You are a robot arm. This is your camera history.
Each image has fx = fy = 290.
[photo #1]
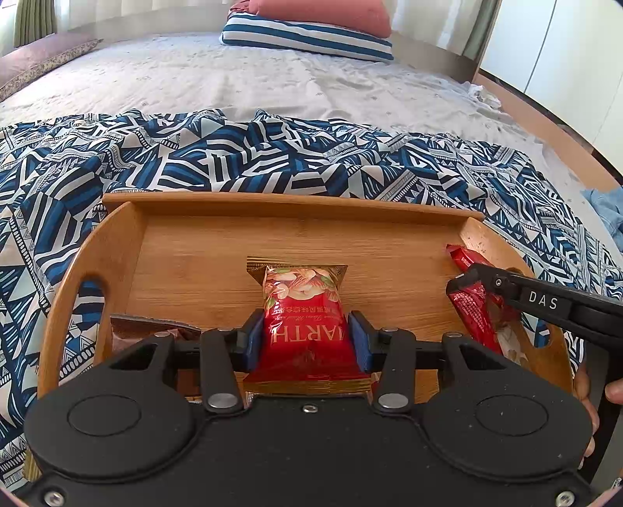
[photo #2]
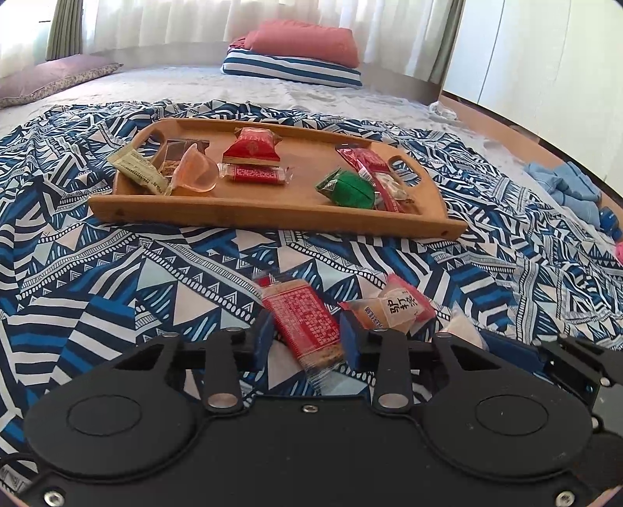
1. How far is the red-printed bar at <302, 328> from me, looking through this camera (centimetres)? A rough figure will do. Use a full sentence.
The camera depth at the red-printed bar at <302, 328> is 17 centimetres.
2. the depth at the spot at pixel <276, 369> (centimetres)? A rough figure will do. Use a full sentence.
Seen from the camera, the spot at pixel <276, 369> lies at a depth of 15 centimetres.
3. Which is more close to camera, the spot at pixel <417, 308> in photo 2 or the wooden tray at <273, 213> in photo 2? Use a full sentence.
Of the spot at pixel <417, 308> in photo 2 and the wooden tray at <273, 213> in photo 2, the one in front from the camera's view is the spot at pixel <417, 308> in photo 2.
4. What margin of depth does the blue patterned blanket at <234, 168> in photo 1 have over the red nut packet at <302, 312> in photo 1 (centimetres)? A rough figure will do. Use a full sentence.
The extra depth of the blue patterned blanket at <234, 168> in photo 1 over the red nut packet at <302, 312> in photo 1 is 15 centimetres.
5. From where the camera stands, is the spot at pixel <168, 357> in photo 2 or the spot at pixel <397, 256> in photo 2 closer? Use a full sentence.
Weighing the spot at pixel <168, 357> in photo 2 against the spot at pixel <397, 256> in photo 2 for camera distance, the nearer is the spot at pixel <168, 357> in photo 2.
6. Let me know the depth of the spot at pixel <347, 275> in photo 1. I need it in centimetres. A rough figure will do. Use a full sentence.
The estimated depth of the spot at pixel <347, 275> in photo 1 from the camera is 21 centimetres.
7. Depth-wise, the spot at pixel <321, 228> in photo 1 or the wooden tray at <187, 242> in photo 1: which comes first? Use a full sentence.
Of the spot at pixel <321, 228> in photo 1 and the wooden tray at <187, 242> in photo 1, the one in front from the camera's view is the wooden tray at <187, 242> in photo 1.
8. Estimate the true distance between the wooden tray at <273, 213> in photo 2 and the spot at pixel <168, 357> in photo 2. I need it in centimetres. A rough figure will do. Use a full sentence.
The actual distance between the wooden tray at <273, 213> in photo 2 and the spot at pixel <168, 357> in photo 2 is close to 18 centimetres.
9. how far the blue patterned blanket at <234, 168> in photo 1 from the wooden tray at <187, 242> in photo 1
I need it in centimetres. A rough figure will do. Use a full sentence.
The wooden tray at <187, 242> in photo 1 lies at a distance from the blue patterned blanket at <234, 168> in photo 1 of about 11 centimetres.
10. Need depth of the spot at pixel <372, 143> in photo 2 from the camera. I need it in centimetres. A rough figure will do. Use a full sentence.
From where the picture was taken, the spot at pixel <372, 143> in photo 2 is about 47 centimetres away.
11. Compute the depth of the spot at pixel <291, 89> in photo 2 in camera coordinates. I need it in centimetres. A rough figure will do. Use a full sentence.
The camera is separated from the spot at pixel <291, 89> in photo 2 by 86 centimetres.
